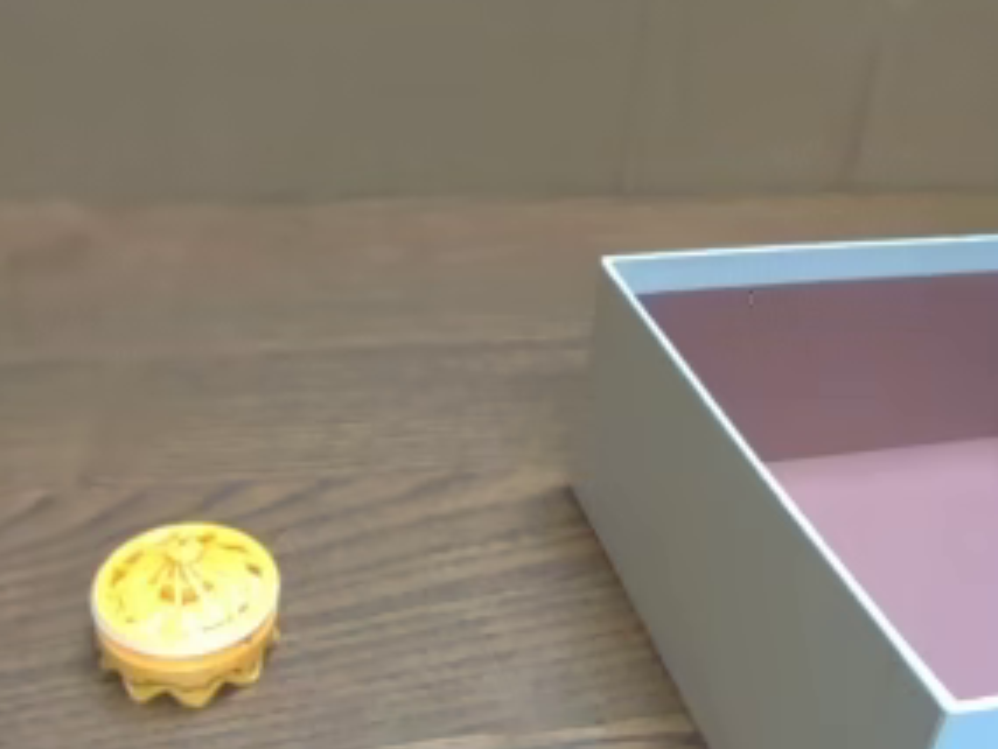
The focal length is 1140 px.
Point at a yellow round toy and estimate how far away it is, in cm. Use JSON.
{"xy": [183, 603], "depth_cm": 31.1}
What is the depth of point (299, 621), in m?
0.34
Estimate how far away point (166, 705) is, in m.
0.31
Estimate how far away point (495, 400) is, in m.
0.46
